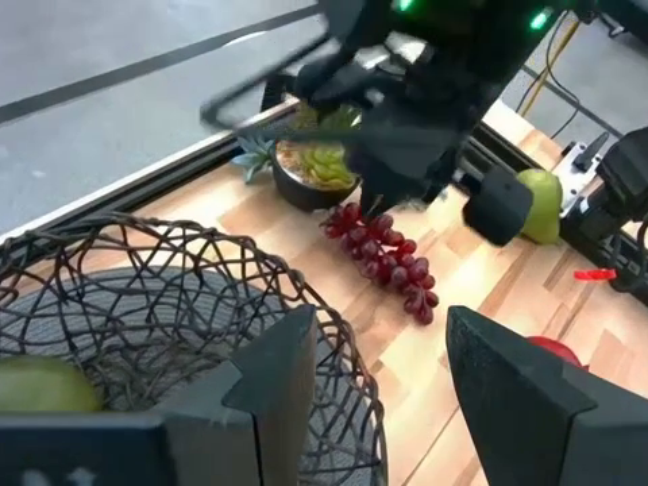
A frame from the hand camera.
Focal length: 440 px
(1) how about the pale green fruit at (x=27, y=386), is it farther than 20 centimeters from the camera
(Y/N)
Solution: Y
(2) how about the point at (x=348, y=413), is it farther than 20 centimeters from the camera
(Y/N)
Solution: Y
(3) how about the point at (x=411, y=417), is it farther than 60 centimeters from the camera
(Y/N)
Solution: N
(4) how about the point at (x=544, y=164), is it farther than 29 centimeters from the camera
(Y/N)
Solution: Y
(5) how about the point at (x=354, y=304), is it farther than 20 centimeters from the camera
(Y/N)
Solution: Y
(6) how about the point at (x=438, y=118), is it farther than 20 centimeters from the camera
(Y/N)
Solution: Y
